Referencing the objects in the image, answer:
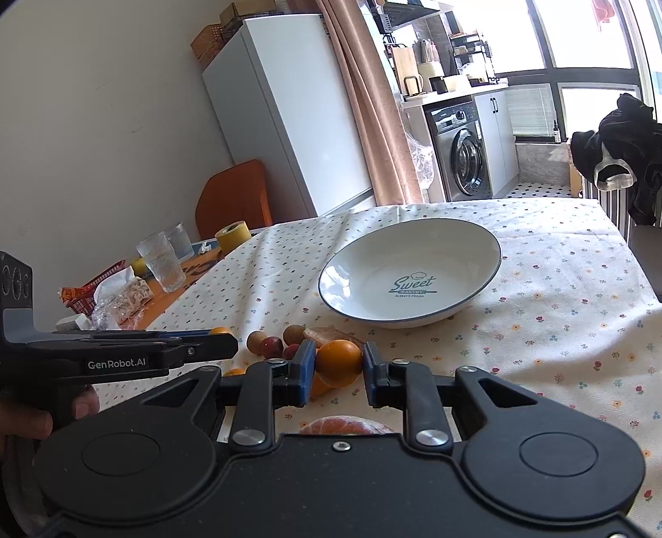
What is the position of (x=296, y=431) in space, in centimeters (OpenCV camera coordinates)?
(-3.0, 13.5, 23.4)

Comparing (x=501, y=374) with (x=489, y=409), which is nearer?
(x=489, y=409)

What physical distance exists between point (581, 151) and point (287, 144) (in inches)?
44.05

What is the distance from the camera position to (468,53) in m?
2.074

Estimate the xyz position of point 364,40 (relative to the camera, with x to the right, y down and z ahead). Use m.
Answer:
(0.139, -1.016, 1.111)

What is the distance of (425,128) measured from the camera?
1.523 meters

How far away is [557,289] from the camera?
10.11 inches

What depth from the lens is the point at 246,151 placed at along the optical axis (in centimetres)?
133.8

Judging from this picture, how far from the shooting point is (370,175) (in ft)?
4.424

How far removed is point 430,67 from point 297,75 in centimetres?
129.2

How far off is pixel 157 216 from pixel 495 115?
2407 millimetres

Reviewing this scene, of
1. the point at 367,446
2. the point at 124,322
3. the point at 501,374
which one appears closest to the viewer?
the point at 367,446

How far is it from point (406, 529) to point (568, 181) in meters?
2.950

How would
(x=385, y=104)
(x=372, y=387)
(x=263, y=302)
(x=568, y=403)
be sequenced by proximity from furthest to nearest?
(x=385, y=104) > (x=263, y=302) > (x=568, y=403) > (x=372, y=387)

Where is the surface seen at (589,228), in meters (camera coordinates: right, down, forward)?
(0.353, -0.058, 0.317)

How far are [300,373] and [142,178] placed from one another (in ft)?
4.950

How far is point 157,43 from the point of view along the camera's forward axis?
1.085 meters

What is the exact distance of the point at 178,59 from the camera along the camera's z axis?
1.181m

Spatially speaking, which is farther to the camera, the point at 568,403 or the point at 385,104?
the point at 385,104

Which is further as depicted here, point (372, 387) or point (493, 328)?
point (493, 328)

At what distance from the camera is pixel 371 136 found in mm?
1277

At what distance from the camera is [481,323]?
0.876 feet

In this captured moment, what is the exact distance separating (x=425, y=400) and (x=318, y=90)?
1289 millimetres
